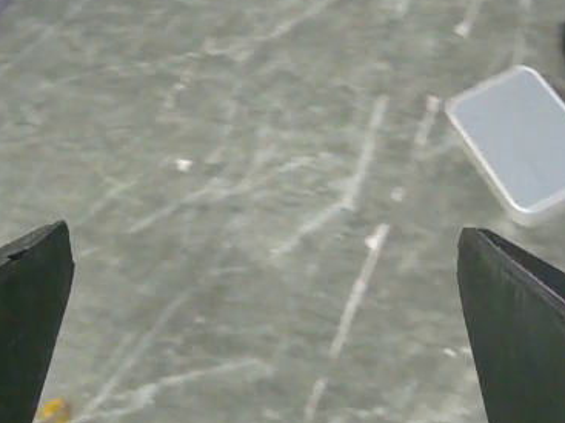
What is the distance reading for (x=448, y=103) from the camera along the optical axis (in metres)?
0.50

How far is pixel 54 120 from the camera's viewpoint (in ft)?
2.04

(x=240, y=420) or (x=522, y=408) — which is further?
(x=240, y=420)

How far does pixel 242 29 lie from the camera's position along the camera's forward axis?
1.979ft

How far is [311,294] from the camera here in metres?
0.47

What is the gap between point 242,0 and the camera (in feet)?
2.04

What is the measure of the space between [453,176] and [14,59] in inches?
18.50

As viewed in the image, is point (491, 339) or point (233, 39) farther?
point (233, 39)

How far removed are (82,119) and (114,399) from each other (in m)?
0.26

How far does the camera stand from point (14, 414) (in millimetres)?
121

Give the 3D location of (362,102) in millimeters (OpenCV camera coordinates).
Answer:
(64, -87, 526)

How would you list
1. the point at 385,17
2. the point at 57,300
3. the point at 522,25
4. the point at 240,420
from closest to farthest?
the point at 57,300
the point at 240,420
the point at 522,25
the point at 385,17

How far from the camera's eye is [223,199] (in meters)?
0.52

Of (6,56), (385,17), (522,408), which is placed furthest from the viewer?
(6,56)

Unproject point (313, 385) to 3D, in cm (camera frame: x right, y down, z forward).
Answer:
(2.0, 11.0, 43.7)

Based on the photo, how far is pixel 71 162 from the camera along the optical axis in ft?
1.94

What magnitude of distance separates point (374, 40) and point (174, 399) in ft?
1.05

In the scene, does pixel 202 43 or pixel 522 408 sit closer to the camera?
pixel 522 408

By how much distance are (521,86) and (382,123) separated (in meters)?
0.10

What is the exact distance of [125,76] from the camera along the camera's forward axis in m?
0.62

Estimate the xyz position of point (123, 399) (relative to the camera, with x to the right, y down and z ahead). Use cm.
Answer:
(-10.9, 12.9, 47.3)

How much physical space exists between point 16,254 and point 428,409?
1.098 ft

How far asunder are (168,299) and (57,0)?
395 millimetres
